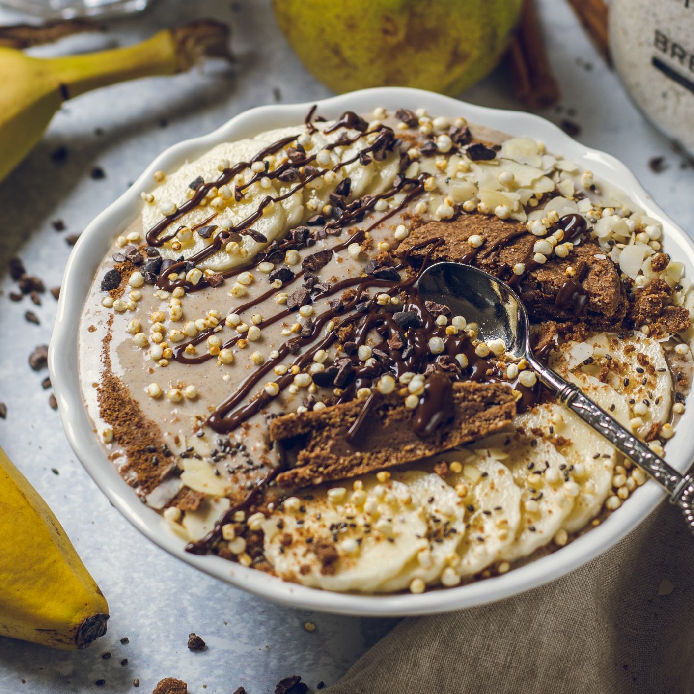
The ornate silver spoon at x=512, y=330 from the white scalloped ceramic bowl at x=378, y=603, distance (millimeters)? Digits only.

81

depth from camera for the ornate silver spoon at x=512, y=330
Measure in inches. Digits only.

16

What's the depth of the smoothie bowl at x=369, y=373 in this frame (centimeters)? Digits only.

39

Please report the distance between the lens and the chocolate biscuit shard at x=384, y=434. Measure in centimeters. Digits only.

38

